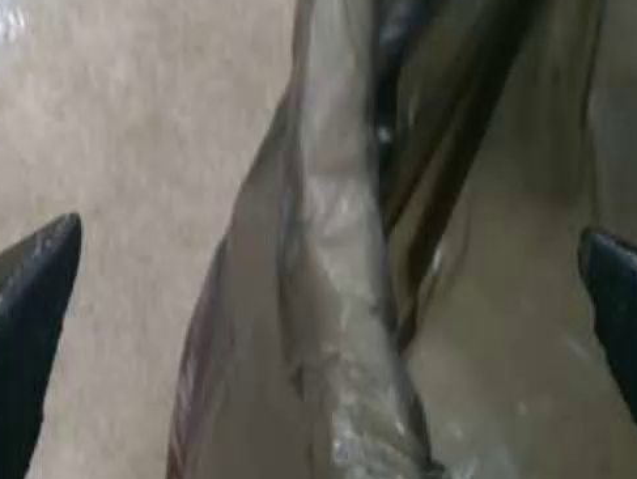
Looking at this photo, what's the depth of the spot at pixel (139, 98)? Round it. I'd say 34cm.
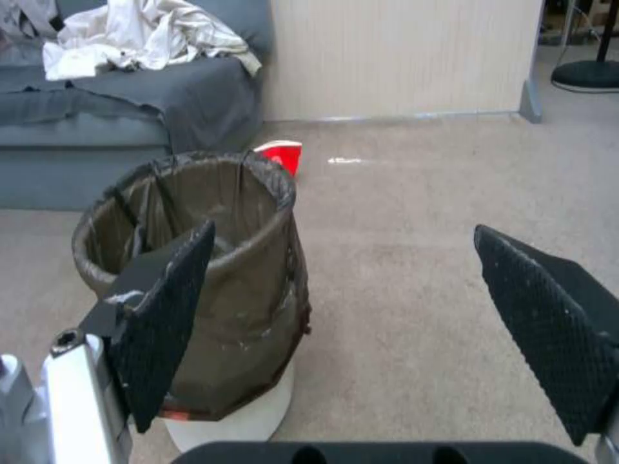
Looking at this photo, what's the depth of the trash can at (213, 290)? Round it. I'd say 30cm.
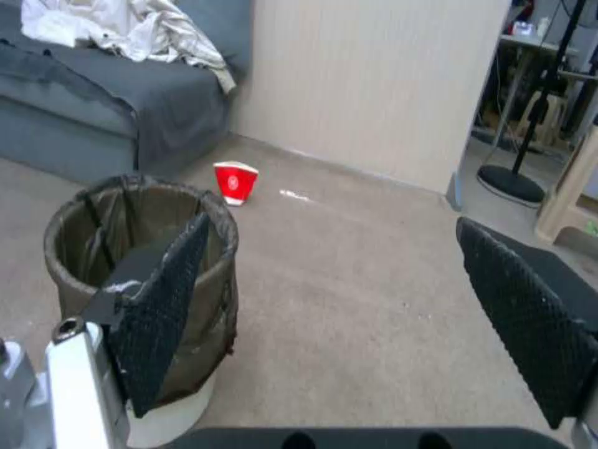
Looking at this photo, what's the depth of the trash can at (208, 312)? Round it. I'd say 44cm.
